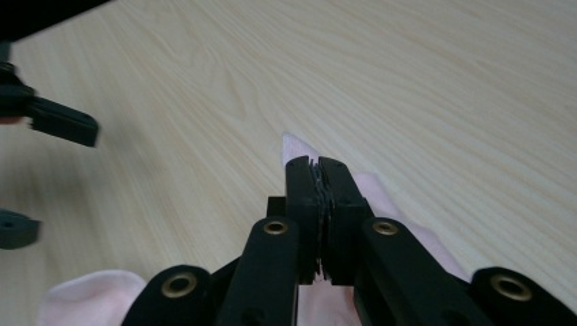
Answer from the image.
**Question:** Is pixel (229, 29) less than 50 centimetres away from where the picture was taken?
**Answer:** yep

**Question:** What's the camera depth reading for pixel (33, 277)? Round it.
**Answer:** 20 centimetres

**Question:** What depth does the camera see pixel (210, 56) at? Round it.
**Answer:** 30 centimetres

